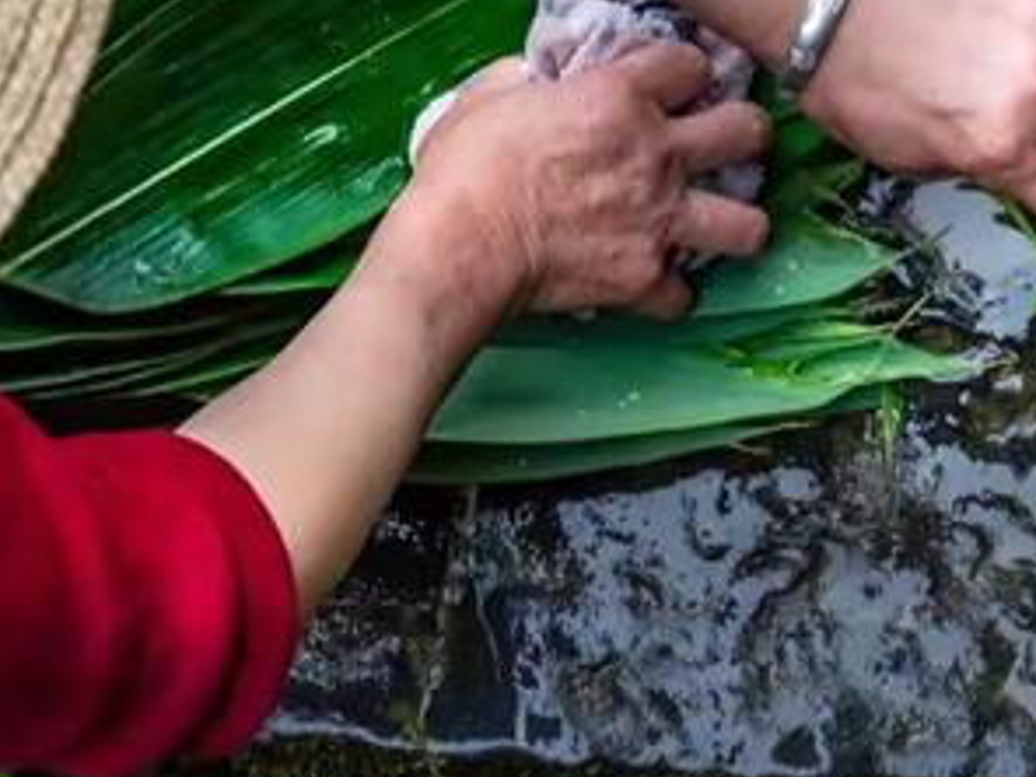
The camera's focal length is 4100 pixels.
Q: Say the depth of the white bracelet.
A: Around 144 cm.
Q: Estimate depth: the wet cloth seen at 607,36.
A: 157 cm, roughly.
